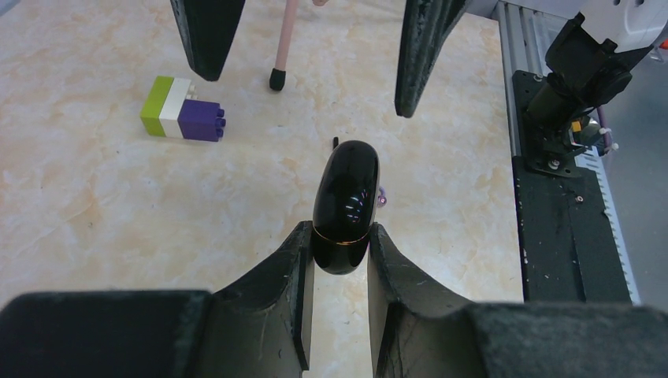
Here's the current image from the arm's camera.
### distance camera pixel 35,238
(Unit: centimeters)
The camera is 31.0 centimeters from pixel 35,238.

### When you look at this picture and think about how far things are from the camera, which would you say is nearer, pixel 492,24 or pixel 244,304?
Should be pixel 244,304.

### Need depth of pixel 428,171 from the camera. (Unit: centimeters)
Roughly 41.9 centimeters from the viewpoint.

